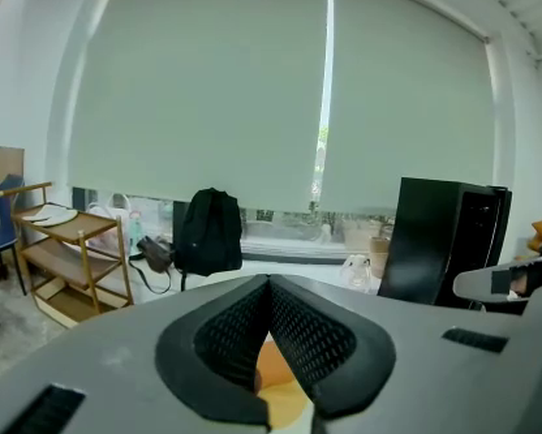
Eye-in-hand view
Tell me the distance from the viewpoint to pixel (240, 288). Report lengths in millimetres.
100
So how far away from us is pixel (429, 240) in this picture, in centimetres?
73.7
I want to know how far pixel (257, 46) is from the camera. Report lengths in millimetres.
880
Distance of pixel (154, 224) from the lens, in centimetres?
139.8
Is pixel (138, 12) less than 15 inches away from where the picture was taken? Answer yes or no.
No.
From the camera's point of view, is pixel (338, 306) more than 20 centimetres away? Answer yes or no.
No.
